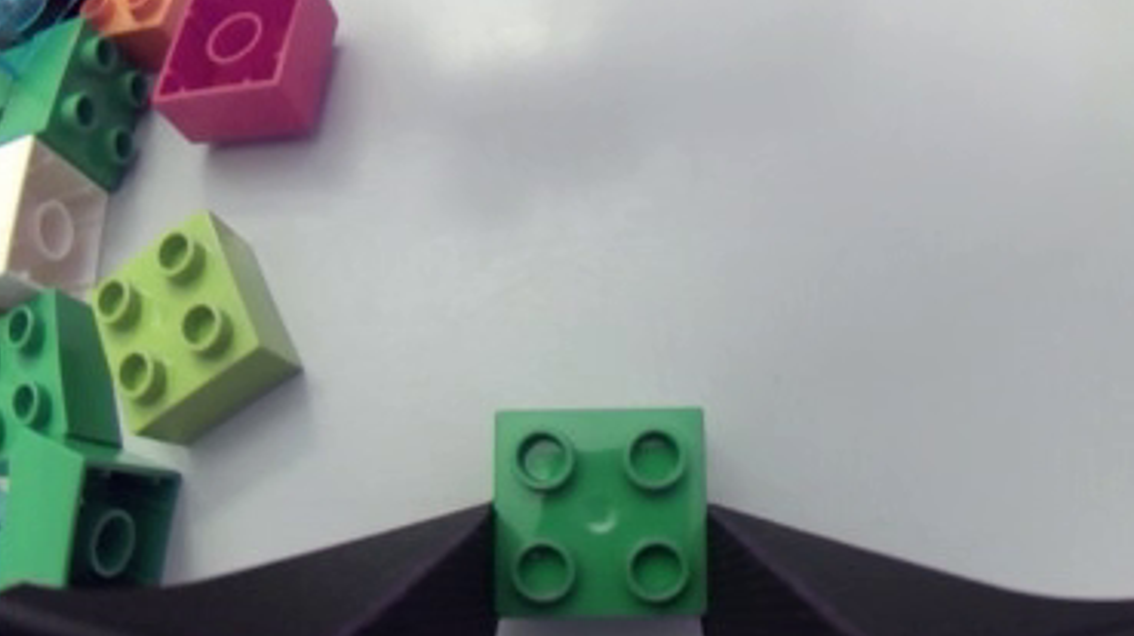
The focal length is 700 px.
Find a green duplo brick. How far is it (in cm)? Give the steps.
Location: (600, 511)
Endpoints: (493, 513), (705, 513)
Size in the image = 705 - 493 = 212 px
Actual size ~ 3.2 cm
Depth = focal length * actual size / size in the image = 700 * 3.2 / 212 = 10.6 cm
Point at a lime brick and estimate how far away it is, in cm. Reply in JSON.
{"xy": [195, 324], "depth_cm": 10.8}
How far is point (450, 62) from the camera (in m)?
0.142
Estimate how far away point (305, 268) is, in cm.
13.0
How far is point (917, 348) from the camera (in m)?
0.125
